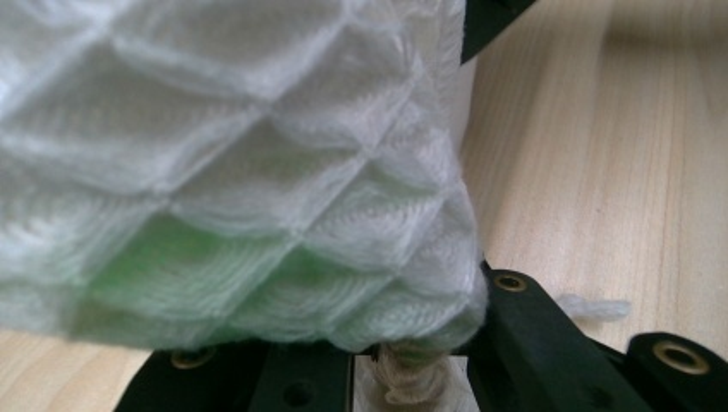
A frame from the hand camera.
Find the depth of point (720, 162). approximately 13.7 centimetres
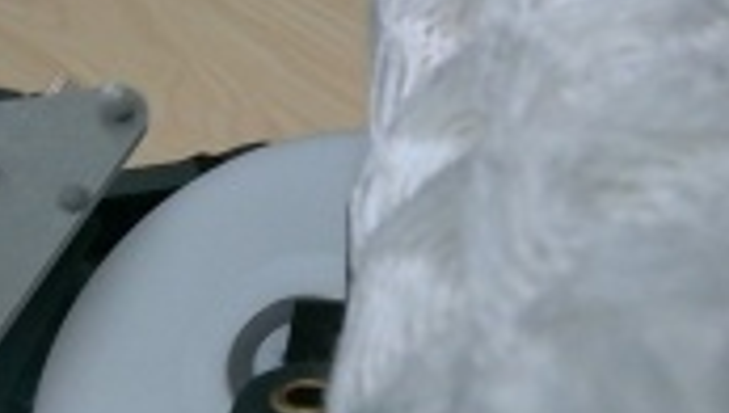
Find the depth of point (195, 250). approximately 13.9 centimetres
